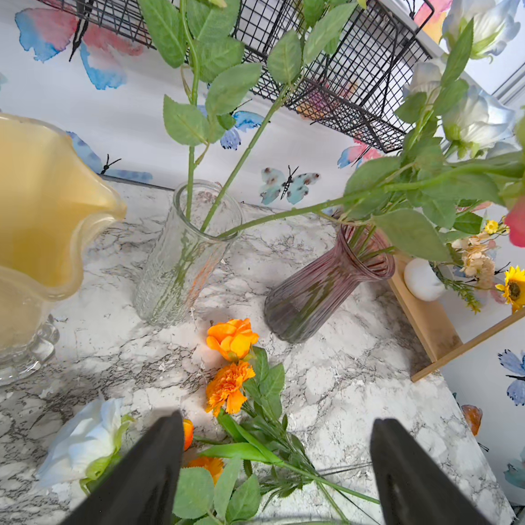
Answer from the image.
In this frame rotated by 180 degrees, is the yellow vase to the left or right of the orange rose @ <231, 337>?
Right
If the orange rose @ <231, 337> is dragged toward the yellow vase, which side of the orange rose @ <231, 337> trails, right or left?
Right
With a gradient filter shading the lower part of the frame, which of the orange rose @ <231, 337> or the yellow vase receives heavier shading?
The orange rose
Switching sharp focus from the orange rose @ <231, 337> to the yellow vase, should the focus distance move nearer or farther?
Nearer
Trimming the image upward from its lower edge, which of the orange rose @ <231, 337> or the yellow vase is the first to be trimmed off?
The orange rose
